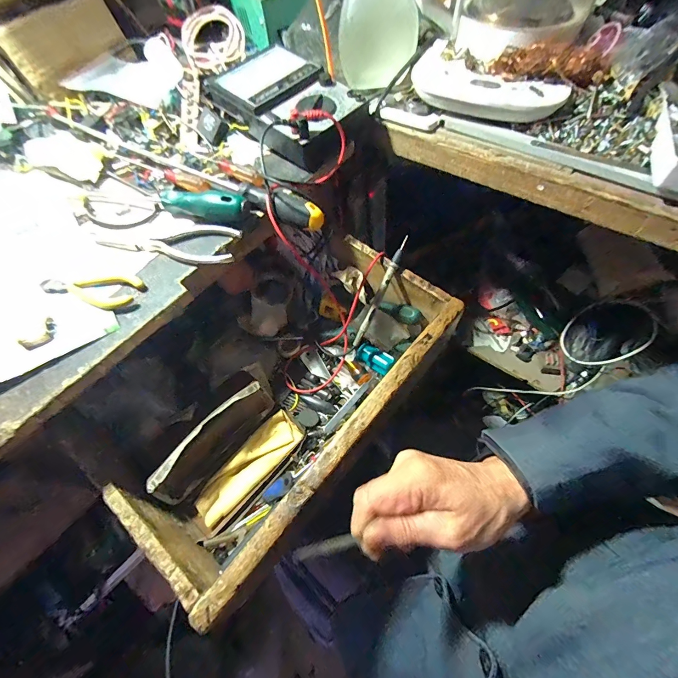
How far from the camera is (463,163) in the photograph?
1.322 ft

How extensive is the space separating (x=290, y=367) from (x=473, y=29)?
44.9 centimetres

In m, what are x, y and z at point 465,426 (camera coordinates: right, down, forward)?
(0.316, 0.218, 0.891)

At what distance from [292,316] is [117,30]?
45.1cm

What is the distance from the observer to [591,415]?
0.306 meters

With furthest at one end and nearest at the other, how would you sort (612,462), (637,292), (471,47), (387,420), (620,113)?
(387,420) > (637,292) > (471,47) > (620,113) > (612,462)

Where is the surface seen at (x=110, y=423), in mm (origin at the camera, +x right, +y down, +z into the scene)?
(-249, 92, 388)

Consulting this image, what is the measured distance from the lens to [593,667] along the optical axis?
0.657ft

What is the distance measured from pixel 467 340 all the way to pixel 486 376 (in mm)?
194

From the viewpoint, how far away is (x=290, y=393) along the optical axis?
18.48 inches

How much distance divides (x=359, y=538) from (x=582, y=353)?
57.3 cm

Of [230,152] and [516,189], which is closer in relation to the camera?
[516,189]

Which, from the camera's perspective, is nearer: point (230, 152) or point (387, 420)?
point (230, 152)

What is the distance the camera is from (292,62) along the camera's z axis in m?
0.430

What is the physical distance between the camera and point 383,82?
0.458m

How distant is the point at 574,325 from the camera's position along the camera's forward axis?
62.7 cm

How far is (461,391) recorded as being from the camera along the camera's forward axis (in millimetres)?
895

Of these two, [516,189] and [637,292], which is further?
[637,292]

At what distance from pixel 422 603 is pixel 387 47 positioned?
0.669 metres

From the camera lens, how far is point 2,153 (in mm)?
461

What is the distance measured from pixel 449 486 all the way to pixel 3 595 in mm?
951

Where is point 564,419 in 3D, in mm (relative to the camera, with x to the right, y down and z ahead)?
(196, 70, 309)

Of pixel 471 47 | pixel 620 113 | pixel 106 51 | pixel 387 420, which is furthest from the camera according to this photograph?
pixel 387 420
